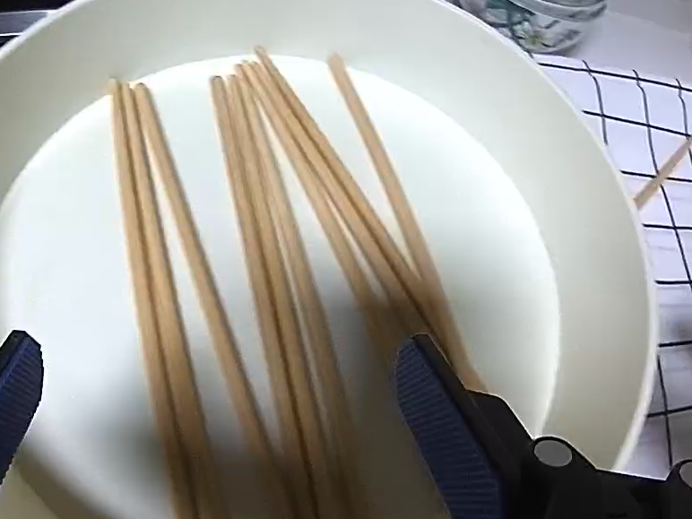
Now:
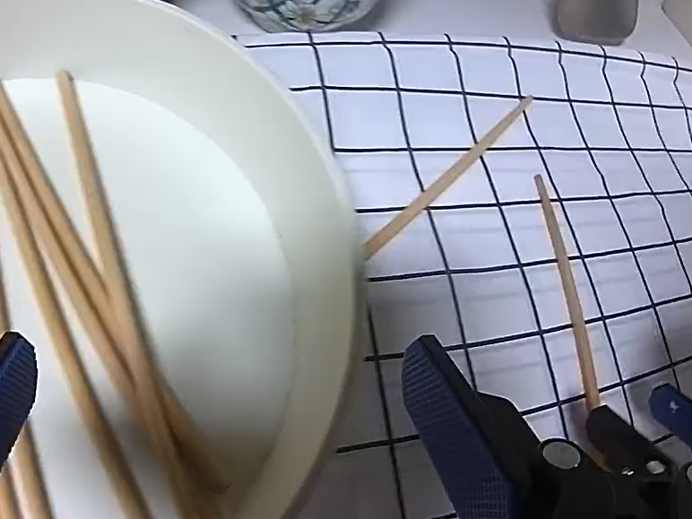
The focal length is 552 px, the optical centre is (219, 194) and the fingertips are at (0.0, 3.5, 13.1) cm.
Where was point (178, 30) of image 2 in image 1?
[472, 36]
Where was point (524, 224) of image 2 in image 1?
out of view
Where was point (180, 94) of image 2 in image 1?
[457, 95]
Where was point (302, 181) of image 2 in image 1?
[585, 190]
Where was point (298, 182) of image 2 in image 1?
[581, 191]
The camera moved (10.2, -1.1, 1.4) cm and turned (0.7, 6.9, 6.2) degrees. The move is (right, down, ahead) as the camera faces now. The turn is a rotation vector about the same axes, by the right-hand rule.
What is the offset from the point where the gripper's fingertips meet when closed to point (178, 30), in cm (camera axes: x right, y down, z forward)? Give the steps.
In image 1: (472, 36)
Lens distortion: too large to triangulate
Depth ~ 23.8 cm
Right of the camera ~ -1.8 cm
Down from the camera ~ -7.3 cm
Offset = (right, down, depth) - fingertips = (-1.8, -7.3, 23.8) - (0.0, 3.5, 13.1) = (-1.8, -10.8, 10.7) cm
Between the fingers? no
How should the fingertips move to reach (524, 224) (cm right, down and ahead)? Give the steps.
In image 1: out of view, so can't triangulate
Depth ~ 27.7 cm
Right of the camera ~ 17.3 cm
Down from the camera ~ 1.7 cm
Offset = (right, down, depth) - fingertips = (17.3, 1.7, 27.7) - (0.0, 3.5, 13.1) = (17.3, -1.8, 14.6) cm
Between the fingers? no
